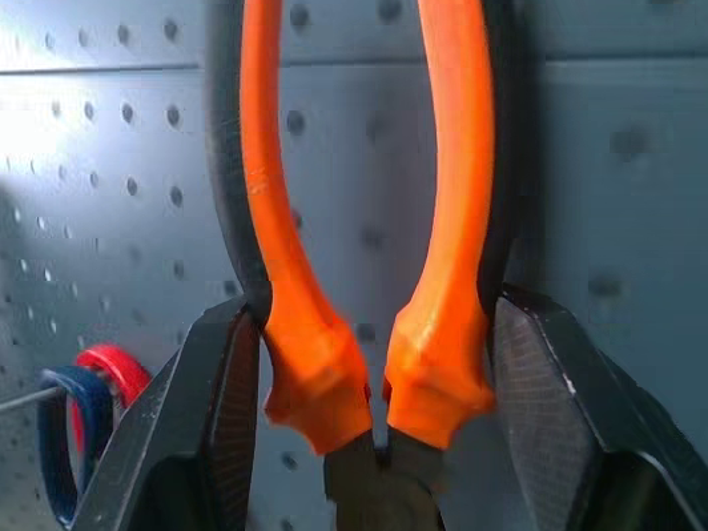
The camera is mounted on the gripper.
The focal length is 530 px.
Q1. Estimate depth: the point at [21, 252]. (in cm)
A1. Around 23.1 cm.

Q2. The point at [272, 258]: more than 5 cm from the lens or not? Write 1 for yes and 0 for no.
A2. 1

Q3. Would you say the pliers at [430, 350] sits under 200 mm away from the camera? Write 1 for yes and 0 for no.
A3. 1

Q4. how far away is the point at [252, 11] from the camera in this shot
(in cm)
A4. That's 7.9 cm.

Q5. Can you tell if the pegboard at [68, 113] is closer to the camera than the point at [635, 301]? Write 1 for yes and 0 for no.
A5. 0

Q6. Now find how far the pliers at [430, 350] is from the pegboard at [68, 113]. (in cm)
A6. Best guess: 16.6 cm.

